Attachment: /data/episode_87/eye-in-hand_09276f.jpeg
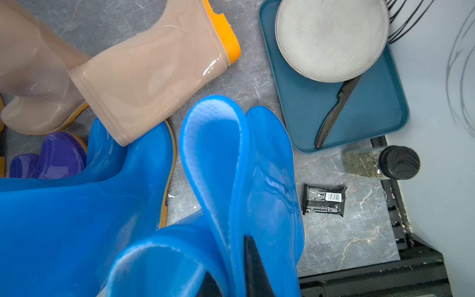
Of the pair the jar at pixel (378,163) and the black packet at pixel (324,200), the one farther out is the black packet.
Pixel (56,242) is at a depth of 0.151 meters.
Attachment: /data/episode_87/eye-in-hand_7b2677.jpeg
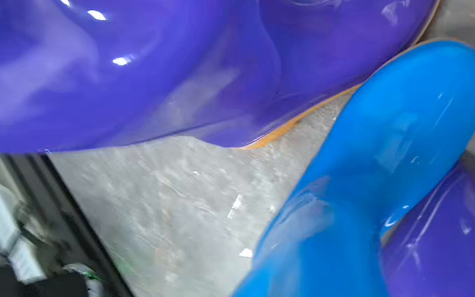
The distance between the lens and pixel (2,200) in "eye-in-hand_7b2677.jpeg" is 0.569 meters.
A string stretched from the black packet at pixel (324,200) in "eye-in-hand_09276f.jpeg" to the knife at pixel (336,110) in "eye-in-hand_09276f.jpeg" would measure 0.163 meters.
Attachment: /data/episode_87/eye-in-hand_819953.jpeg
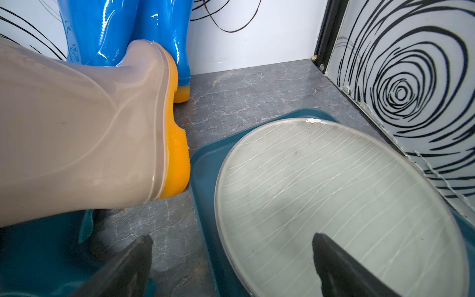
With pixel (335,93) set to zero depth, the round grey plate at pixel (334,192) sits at -0.131 meters.
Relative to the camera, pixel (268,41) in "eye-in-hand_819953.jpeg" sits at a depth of 0.403 meters.
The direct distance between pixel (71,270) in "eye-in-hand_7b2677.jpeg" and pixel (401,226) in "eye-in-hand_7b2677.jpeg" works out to 0.383 meters.
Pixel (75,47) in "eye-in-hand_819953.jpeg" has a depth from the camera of 0.261 meters.
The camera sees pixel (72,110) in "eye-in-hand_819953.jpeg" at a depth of 0.143 meters.
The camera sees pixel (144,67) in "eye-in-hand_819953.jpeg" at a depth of 0.209 meters.
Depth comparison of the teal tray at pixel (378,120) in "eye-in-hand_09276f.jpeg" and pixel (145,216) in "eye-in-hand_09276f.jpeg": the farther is the teal tray at pixel (378,120) in "eye-in-hand_09276f.jpeg".
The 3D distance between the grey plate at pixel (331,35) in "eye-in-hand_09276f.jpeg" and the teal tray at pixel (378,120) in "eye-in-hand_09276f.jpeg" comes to 0.179 meters.
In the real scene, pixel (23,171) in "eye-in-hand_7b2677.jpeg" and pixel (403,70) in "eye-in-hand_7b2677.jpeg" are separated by 0.522 meters, point to point.
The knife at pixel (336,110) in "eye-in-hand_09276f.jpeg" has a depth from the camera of 0.335 meters.
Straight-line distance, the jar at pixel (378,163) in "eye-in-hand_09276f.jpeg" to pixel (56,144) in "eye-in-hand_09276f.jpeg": 0.568 meters.
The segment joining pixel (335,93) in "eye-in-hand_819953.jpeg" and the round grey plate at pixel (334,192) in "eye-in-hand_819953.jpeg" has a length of 0.207 meters.
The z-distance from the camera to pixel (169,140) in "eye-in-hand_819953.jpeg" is 0.177 meters.
